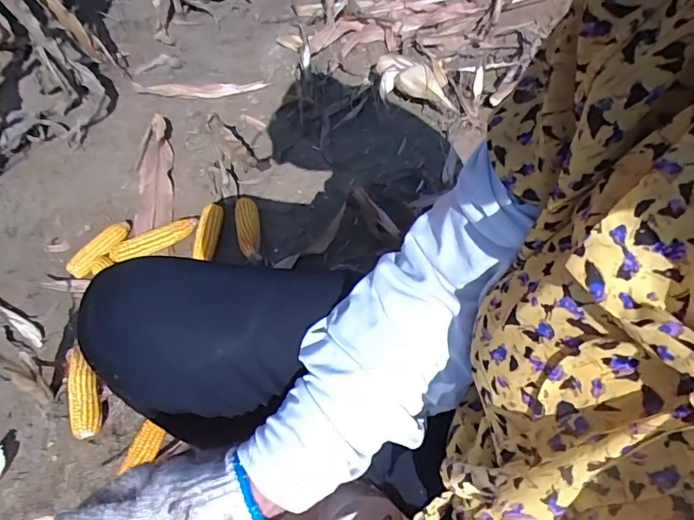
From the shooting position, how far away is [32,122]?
1.141 m

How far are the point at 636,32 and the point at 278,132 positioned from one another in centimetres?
110.7

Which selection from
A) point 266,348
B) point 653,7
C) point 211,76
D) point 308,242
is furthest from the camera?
point 211,76

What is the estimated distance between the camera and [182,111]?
1.246 m

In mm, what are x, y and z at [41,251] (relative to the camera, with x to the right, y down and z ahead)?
(-651, -18, 1012)

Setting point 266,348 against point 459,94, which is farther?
point 459,94

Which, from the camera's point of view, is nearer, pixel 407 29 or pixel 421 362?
pixel 421 362

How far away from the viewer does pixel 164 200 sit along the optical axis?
1.099 m

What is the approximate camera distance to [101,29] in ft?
4.766

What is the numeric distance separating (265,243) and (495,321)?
2.722ft

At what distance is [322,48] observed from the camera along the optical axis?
1425 millimetres

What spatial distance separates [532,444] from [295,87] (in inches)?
48.60

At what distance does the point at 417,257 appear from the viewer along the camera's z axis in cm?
33.1

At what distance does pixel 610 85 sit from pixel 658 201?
0.050 metres

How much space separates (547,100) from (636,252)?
8.6 cm

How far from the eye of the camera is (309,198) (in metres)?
1.088

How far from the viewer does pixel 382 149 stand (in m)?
1.178

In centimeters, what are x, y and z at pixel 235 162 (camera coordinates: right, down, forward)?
(-24.6, -21.6, 105.3)

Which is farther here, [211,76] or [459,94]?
[211,76]

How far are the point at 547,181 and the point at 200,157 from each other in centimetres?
108.0

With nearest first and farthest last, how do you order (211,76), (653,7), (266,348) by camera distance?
(653,7) < (266,348) < (211,76)

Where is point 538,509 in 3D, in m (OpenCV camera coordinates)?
(0.085, 0.111, 0.211)

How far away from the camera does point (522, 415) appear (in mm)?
244
